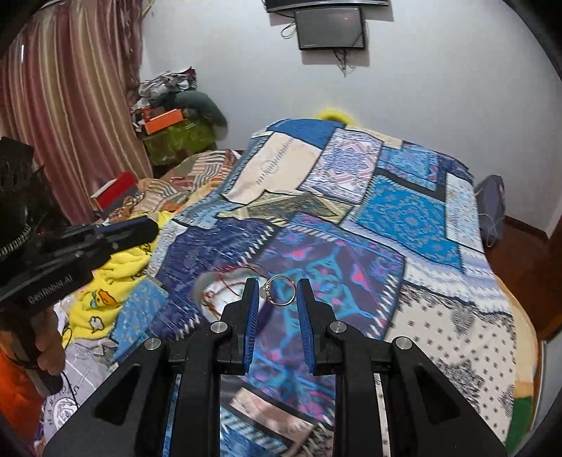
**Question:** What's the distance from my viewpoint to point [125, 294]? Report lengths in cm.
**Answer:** approximately 40.4 centimeters

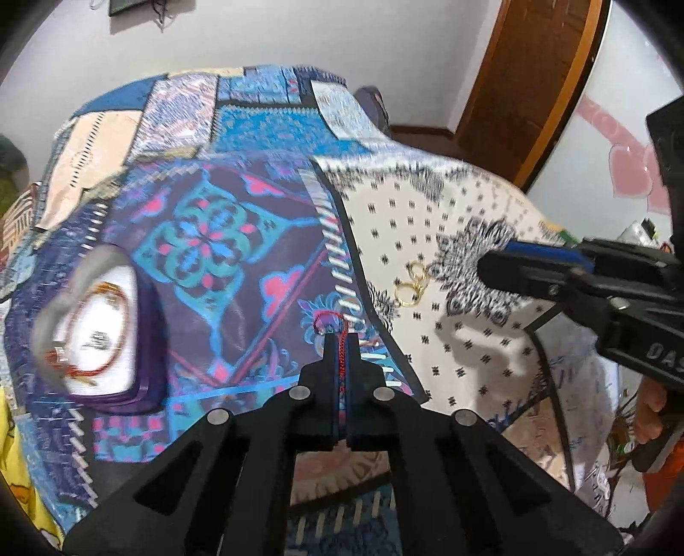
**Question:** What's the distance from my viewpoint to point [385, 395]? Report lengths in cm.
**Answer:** approximately 7.7 centimeters

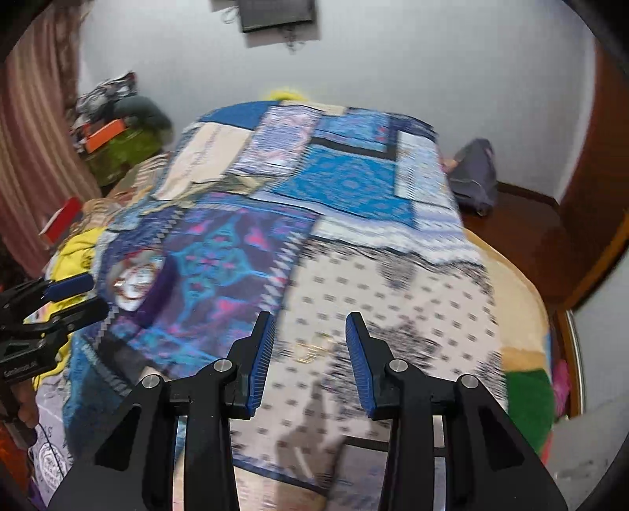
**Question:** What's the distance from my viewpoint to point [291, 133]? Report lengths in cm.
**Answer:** approximately 58.9 centimeters

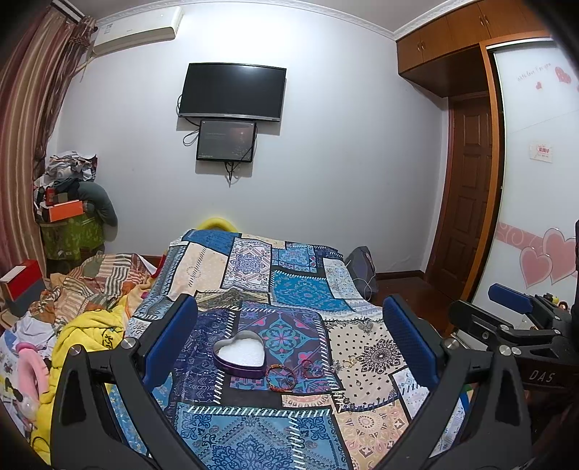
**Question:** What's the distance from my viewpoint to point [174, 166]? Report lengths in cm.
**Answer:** approximately 140.8 centimeters

